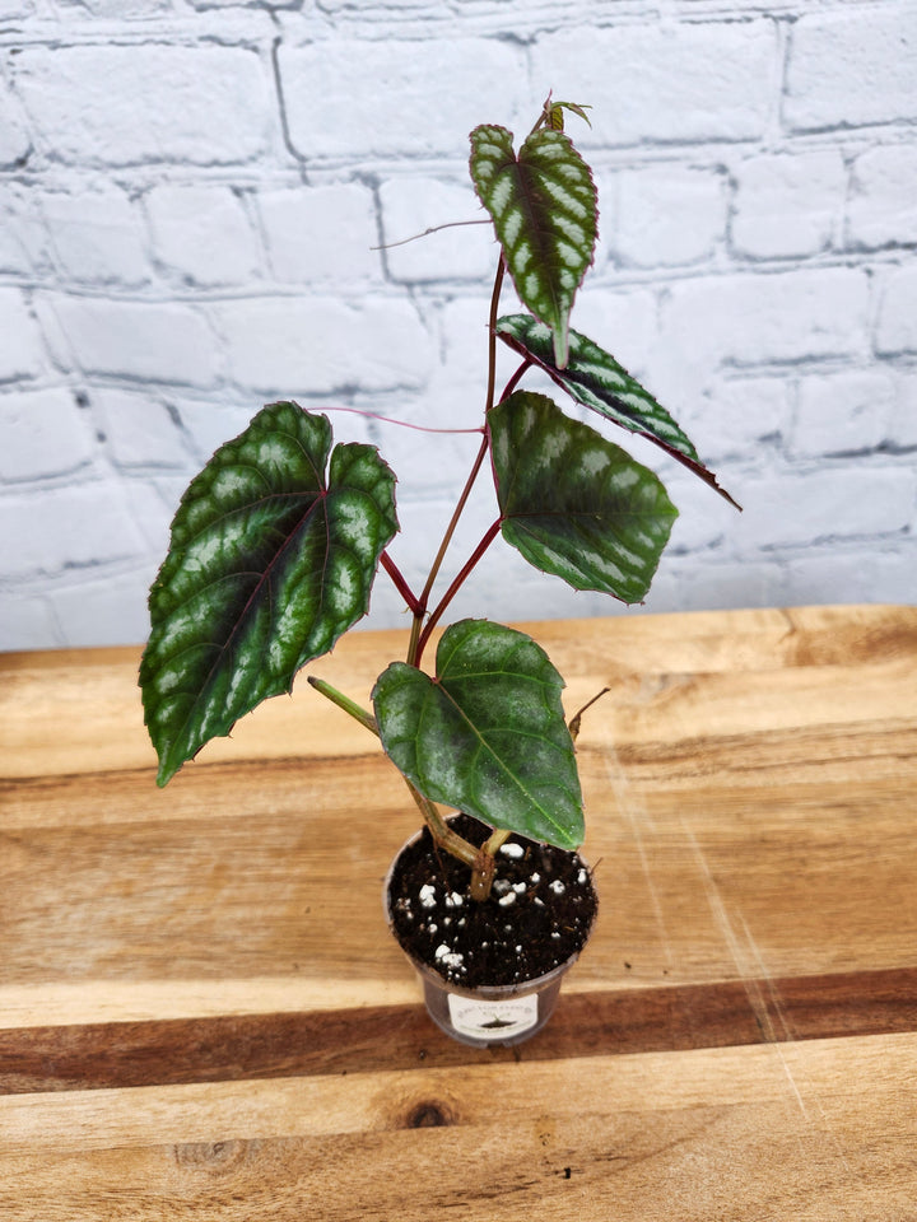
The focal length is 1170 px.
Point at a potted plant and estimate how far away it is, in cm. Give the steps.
Pixel: (484, 676)
Edges: (433, 1013), (490, 129)
Apparent span = sqrt((490 - 433)^2 + (1013 - 129)^2) = 886 px
Physical span ≈ 22.5 cm
Distance from the camera = focal length * physical span / apparent span = 1170 * 22.5 / 886 = 29.7 cm
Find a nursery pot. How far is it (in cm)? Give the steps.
Pixel: (447, 969)
Edges: (483, 829), (488, 1045)
Apparent span = sqrt((488 - 483)^2 + (1045 - 829)^2) = 216 px
Physical span ≈ 7.1 cm
Distance from the camera = focal length * physical span / apparent span = 1170 * 7.1 / 216 = 38.5 cm
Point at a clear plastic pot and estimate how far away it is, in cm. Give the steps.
Pixel: (487, 1002)
Edges: (390, 928), (543, 1025)
Apparent span = sqrt((543 - 390)^2 + (1025 - 928)^2) = 181 px
Physical span ≈ 5.8 cm
Distance from the camera = focal length * physical span / apparent span = 1170 * 5.8 / 181 = 37.5 cm
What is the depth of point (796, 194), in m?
0.53
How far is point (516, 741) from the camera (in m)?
0.30
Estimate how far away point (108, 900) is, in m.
0.45
